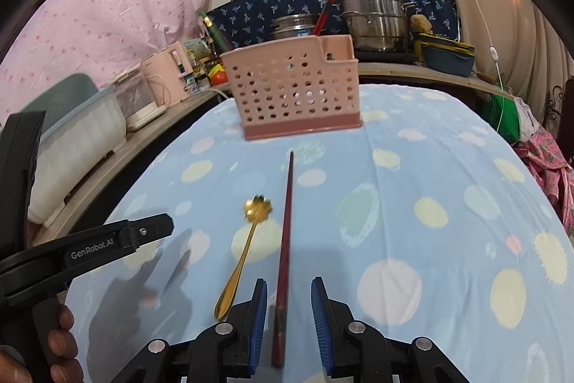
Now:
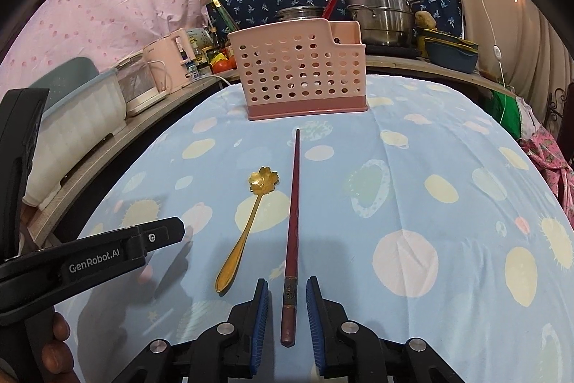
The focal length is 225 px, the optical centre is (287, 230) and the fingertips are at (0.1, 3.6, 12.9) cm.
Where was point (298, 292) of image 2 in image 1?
[288, 320]
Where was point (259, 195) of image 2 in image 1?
[253, 223]
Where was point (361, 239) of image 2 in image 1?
[348, 269]
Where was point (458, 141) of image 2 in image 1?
[452, 157]
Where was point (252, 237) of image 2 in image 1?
[247, 267]
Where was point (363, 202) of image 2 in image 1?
[351, 230]
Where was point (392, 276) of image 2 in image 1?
[375, 304]
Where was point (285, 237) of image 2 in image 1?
[277, 268]
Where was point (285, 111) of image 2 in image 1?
[280, 130]
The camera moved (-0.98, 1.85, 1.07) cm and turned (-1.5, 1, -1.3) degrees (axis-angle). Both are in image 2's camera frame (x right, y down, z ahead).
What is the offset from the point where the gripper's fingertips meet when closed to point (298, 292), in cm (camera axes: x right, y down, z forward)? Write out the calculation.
Match in image 1: (288, 320)
Lens distortion: too large to triangulate
Estimated depth ~ 12.8 cm
Right of the camera = (x - centre x) * depth / focal length = (298 - 287) * 12.8 / 225 = 0.6 cm
Down from the camera = (y - centre y) * depth / focal length = (292 - 230) * 12.8 / 225 = 3.5 cm
Offset = (right, down, depth) - fingertips = (0.6, 3.5, 12.8) - (0.1, 3.6, 12.9) = (0.5, -0.1, -0.1) cm
Between the fingers? yes
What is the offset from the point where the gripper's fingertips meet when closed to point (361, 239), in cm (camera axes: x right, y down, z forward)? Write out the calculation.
Match in image 1: (348, 269)
Lens distortion: small
Corrected for the turn = (348, 269) rotated by (1.5, -1, 1.3) degrees = (343, 264)
Disparity in y = 264 - 239 = 25 px
Pixels from centre = 264 - 230 = 34 px
Depth = (focal length * move down - pixels from centre * move ahead) / disparity = (225 * 1.85 - 34 * 1.07) / 25 = (416.25 - 36.38) / 25 = 379.87 / 25 = 15.2 cm
Right of the camera ~ 5.2 cm
Down from the camera ~ 0.6 cm
Offset = (right, down, depth) - fingertips = (5.2, 0.6, 15.2) - (0.1, 3.6, 12.9) = (5.1, -3.0, 2.3) cm
Between the fingers? no
